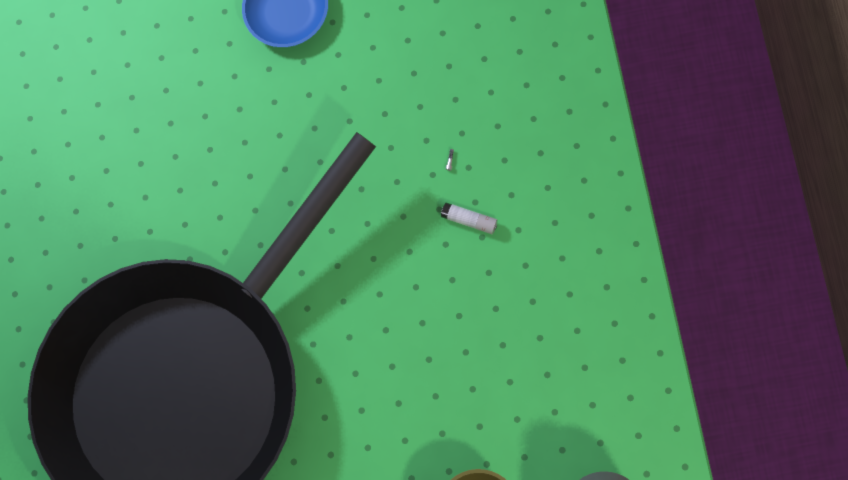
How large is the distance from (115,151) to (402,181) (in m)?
0.28

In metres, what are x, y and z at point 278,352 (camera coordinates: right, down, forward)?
(-0.128, 0.099, 1.300)

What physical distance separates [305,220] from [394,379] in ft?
0.53

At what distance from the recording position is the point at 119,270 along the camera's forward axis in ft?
4.31

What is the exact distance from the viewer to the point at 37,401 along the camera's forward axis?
4.267 ft

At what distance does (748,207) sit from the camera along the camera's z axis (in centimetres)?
197.9

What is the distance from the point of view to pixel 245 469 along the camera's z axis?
130.2cm

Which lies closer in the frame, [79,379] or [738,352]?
[79,379]

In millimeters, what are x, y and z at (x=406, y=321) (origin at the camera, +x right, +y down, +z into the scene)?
(-16, 73, 1322)

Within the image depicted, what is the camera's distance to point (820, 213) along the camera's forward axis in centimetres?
189.0

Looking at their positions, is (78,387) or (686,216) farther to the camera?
(686,216)

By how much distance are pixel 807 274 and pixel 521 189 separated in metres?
0.75

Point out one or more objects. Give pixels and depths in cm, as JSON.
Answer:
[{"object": "battery", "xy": [469, 218], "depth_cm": 132.3}]

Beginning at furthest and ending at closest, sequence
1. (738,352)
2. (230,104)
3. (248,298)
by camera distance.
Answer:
(738,352), (230,104), (248,298)

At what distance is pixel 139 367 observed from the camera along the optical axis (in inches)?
52.52

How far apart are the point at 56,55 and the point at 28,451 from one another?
14.93 inches

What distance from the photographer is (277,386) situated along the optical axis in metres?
1.31

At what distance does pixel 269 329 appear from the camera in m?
1.30
